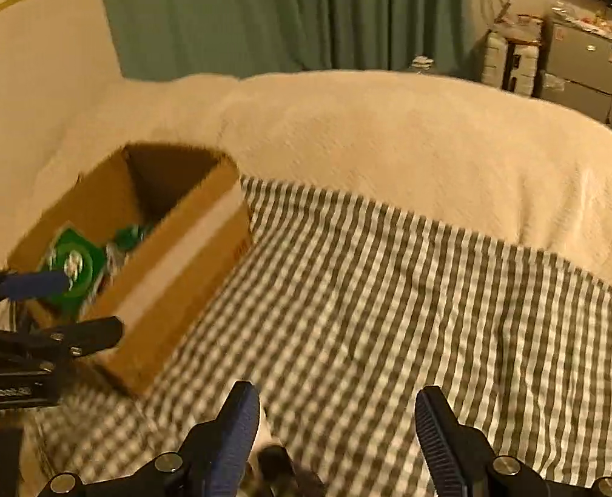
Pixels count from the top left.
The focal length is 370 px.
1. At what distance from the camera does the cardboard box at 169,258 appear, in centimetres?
I'd say 36.3 centimetres.
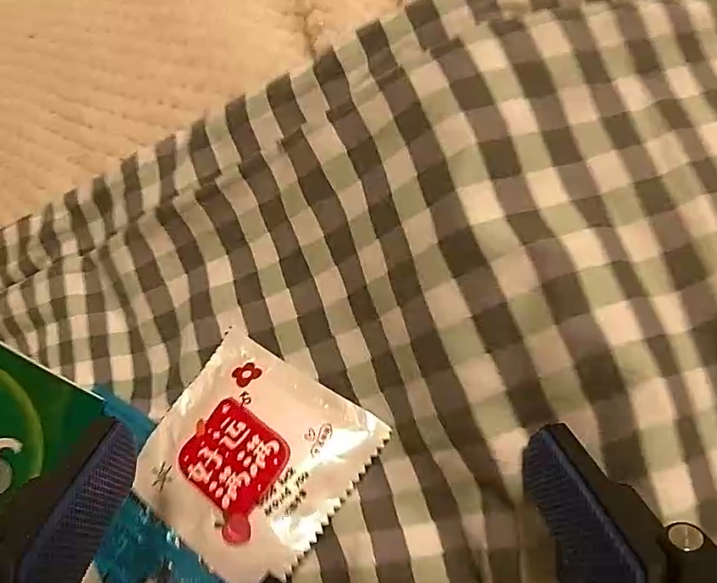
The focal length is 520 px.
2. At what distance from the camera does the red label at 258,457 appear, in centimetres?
I'd say 14.1 centimetres.
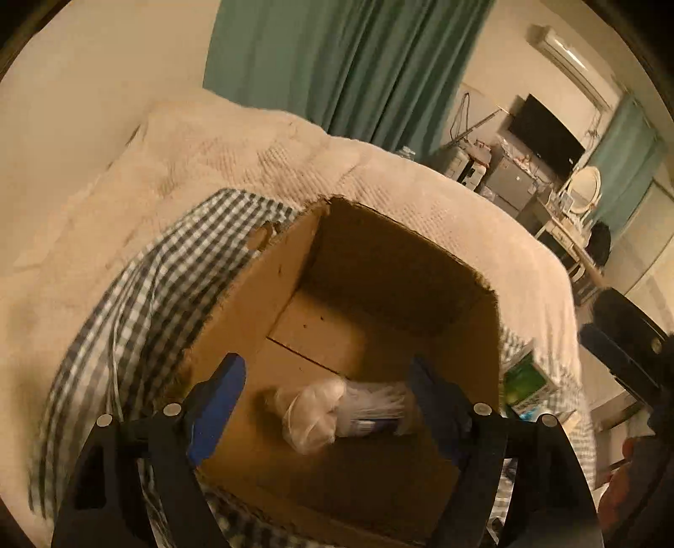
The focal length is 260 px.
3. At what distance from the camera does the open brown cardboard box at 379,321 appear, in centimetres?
I'd say 34.7 centimetres.
